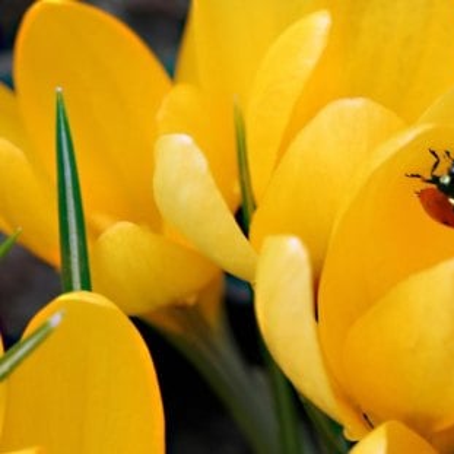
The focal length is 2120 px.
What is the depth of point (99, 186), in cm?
19.7
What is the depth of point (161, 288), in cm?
18.3
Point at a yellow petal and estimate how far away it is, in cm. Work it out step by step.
Location: (383, 237)
Opposite edges: (327, 359), (438, 129)
Size in pixels = √((438 - 327)² + (359 - 129)²) = 255 px
Real size ≈ 2.0 cm
Distance from the camera = focal length · real size / size in pixels = 2120 · 2.0 / 255 = 16.6 cm
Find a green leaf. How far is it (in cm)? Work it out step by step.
Location: (70, 209)
Opposite edges: (59, 89), (76, 289)
Size in pixels = √((76 - 59)² + (289 - 89)²) = 201 px
Real size ≈ 1.7 cm
Distance from the camera = focal length · real size / size in pixels = 2120 · 1.7 / 201 = 17.9 cm
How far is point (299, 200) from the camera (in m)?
0.170
